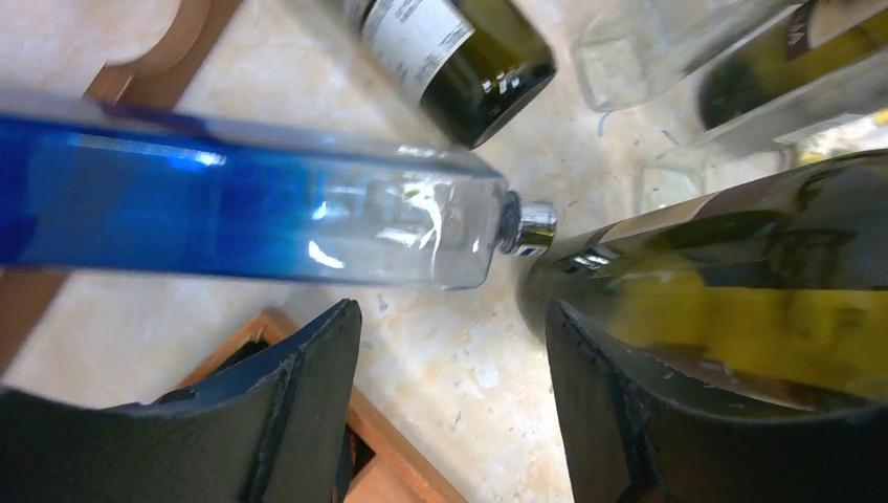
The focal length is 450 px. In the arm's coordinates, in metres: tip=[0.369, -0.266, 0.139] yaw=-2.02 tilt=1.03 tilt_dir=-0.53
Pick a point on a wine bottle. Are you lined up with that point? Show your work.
Wine bottle: at (464, 52)
Going straight down, the gripper lands at: (420, 316)
Gap right in the image: about 0.013 m
Gap up in the image: about 0.124 m
Image right, in the arm's axes = (cos(yaw), sin(yaw)) = (cos(-2.02), sin(-2.02)) = (-0.434, -0.901)
Image up, in the arm's axes = (-sin(yaw), cos(yaw)) = (0.901, -0.434)
Move = gap right * image right + gap up * image up = 0.013 * (-0.434, -0.901) + 0.124 * (0.901, -0.434) = (0.106, -0.066) m
Target = tip + move = (0.369, -0.266) + (0.106, -0.066) = (0.475, -0.332) m
Distance to move = sqrt(0.106^2 + (-0.066)^2) = 0.125 m
Lined up (within 0.02 m)? 0.125 >= 0.02, so no
